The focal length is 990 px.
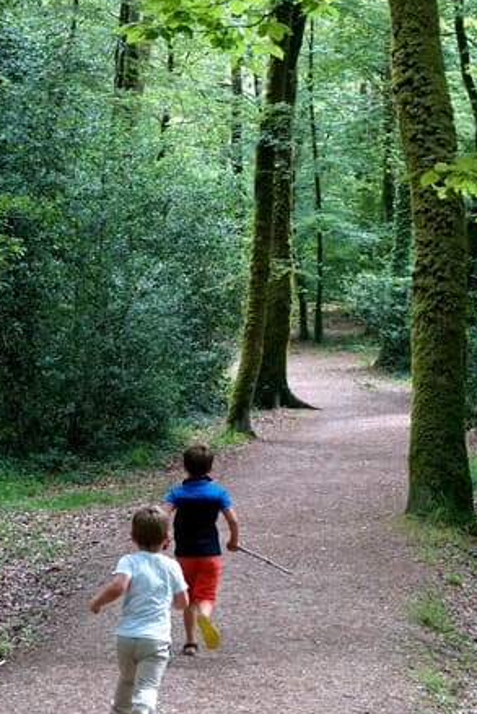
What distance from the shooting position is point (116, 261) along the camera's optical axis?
16312mm

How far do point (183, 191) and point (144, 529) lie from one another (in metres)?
15.3

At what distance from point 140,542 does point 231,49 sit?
10.1 feet

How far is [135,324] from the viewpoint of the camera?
53.6 ft

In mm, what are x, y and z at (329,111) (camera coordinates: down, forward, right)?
(-8245, 32988, 3051)

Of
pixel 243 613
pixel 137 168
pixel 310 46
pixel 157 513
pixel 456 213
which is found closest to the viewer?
pixel 157 513

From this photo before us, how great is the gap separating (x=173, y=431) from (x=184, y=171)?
21.4ft

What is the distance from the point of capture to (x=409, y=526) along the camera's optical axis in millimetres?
11648

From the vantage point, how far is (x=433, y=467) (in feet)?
38.5

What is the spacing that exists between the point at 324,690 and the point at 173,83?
2296 centimetres

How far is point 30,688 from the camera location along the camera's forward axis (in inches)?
273

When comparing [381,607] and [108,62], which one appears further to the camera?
[108,62]

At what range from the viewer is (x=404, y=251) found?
99.1ft

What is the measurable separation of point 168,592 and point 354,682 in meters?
2.17

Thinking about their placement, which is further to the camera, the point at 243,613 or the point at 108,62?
the point at 108,62

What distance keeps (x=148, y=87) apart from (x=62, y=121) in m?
12.1

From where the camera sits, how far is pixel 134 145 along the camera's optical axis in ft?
60.0

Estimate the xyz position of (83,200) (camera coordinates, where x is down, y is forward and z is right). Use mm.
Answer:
(-2561, 16011, -2533)

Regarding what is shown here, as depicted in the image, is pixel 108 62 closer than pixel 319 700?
No

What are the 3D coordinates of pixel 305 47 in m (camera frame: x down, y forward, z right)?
(-11.56, 36.64, 2.49)

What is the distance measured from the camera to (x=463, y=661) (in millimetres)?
8117

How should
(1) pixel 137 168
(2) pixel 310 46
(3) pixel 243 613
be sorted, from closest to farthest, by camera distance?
(3) pixel 243 613 < (1) pixel 137 168 < (2) pixel 310 46

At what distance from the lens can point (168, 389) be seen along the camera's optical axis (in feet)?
55.5
